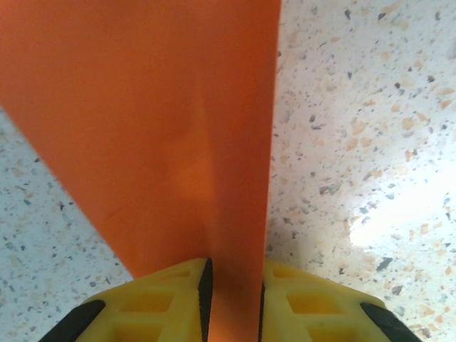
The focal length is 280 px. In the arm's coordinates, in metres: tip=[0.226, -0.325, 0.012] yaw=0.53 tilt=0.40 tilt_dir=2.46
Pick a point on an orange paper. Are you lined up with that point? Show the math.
Orange paper: at (164, 107)
Spot straight below the gripper: (231, 272)
Error right in the image: about -0.021 m
Error up in the image: about 0.055 m
Image right, in the arm's axes = (cos(yaw), sin(yaw)) = (cos(0.53), sin(0.53)) = (0.863, 0.506)
Image up, in the arm's axes = (-sin(yaw), cos(yaw)) = (-0.506, 0.863)
Move = error right * image right + error up * image up = -0.021 * (0.863, 0.506) + 0.055 * (-0.506, 0.863) = (-0.046, 0.037) m
New position = tip + move = (0.226, -0.325) + (-0.046, 0.037) = (0.180, -0.288) m
Distance to move = sqrt((-0.046)^2 + 0.037^2) = 0.059 m
Lined up (within 0.02 m)? 0.059 >= 0.02, so no
